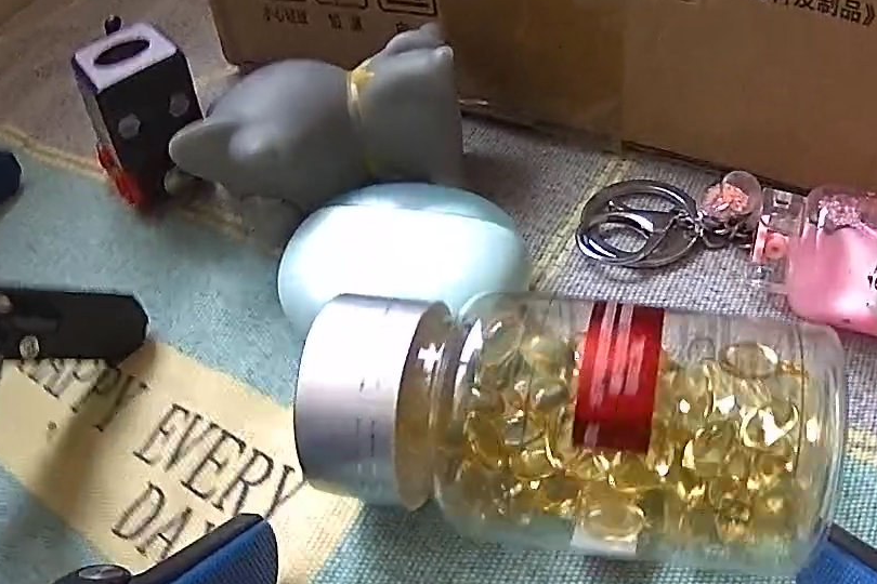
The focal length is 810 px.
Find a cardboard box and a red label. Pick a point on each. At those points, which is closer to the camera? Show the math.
Cardboard box: at (714, 30), depth ≈ 18.7 cm
Red label: at (623, 337), depth ≈ 13.6 cm
Depths: 13.6 < 18.7
Closer to the camera: red label
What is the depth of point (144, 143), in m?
0.205
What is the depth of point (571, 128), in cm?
23.1
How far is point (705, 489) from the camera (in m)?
0.129
